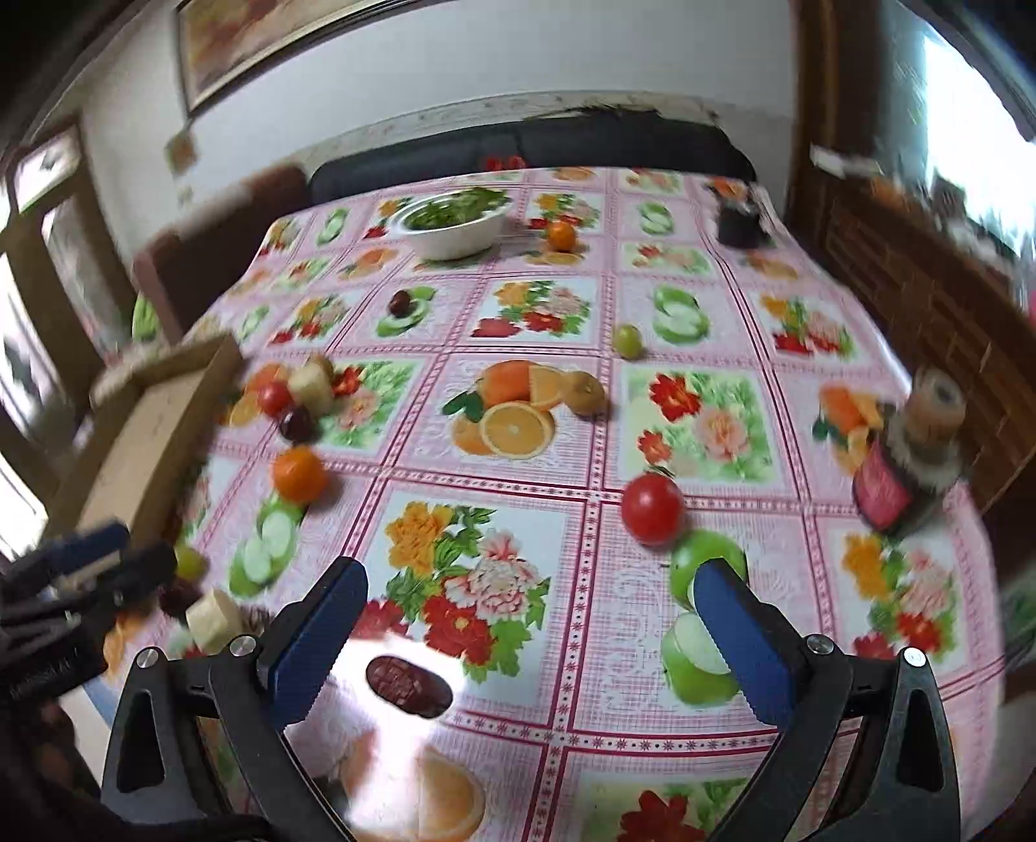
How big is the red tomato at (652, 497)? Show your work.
Real size ~ 3.4 cm
Edges: (652, 471), (652, 545)
Size in the image = 545 - 471 = 74 px
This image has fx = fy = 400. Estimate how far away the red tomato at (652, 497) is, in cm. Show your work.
Depth = focal length * real size / size in the image = 400 * 3.4 / 74 = 18.4 cm
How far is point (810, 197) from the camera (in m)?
0.983
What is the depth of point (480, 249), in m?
0.415
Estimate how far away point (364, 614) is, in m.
0.170
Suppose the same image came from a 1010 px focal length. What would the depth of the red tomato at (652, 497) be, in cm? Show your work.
Depth = focal length * real size / size in the image = 1010 * 3.4 / 74 = 46.4 cm
